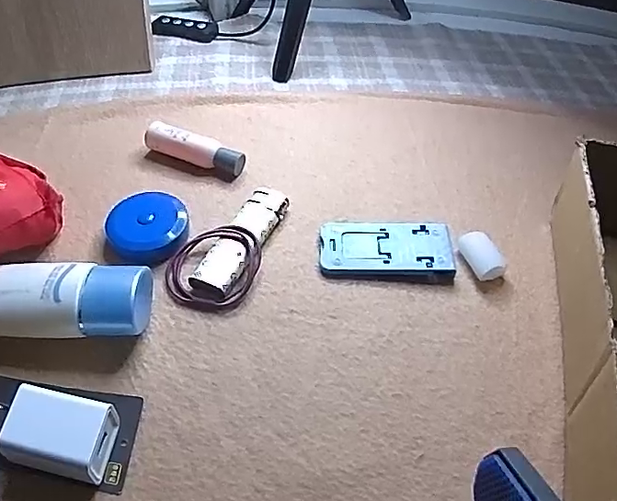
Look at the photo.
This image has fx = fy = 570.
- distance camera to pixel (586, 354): 0.241 m.
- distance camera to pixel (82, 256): 0.312 m.
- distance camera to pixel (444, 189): 0.361 m.
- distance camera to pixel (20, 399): 0.222 m.
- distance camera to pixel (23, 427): 0.214 m.
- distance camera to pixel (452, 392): 0.263 m.
